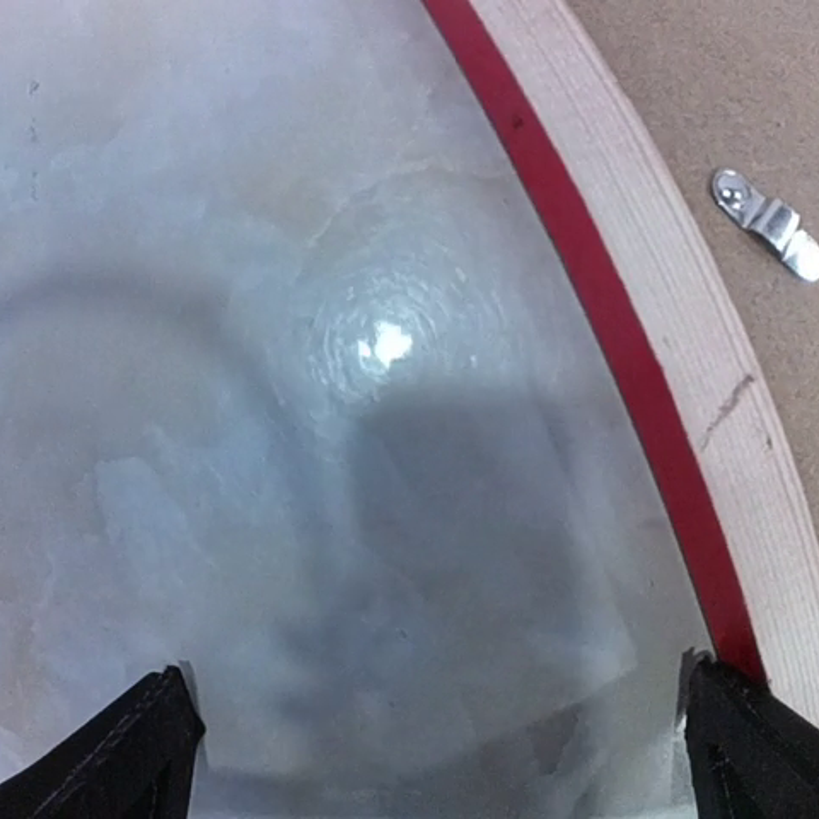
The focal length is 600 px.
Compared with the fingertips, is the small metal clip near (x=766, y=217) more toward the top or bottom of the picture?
top
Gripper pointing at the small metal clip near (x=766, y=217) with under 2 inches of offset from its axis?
no
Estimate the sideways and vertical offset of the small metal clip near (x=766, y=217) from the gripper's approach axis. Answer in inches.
2.4 inches right / 3.0 inches up
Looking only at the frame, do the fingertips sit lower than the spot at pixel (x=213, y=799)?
no
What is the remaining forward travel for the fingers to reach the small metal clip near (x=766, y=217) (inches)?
1.5 inches
